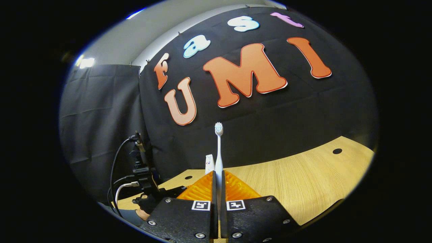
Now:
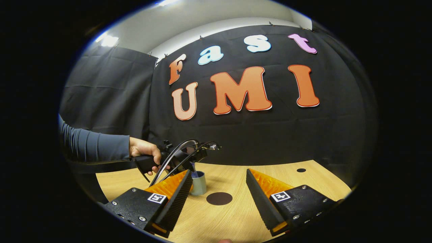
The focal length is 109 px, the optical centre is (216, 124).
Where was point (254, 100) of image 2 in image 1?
[265, 80]
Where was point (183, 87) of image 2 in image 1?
[174, 88]
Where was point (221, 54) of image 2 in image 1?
[208, 41]
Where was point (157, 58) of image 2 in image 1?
[139, 67]
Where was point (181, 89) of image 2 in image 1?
[173, 91]
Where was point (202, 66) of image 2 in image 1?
[190, 58]
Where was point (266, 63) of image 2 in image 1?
[262, 40]
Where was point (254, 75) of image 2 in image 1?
[254, 52]
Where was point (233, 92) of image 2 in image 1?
[236, 77]
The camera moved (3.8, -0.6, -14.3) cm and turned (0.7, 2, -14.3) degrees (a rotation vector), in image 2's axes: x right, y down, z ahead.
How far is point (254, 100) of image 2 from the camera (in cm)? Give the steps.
In image 1: (265, 80)
Lens distortion: too large to triangulate
Estimated depth ≈ 56.4 cm
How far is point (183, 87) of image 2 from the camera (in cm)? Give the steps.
In image 1: (174, 88)
Lens distortion: too large to triangulate
Estimated depth ≈ 82.6 cm
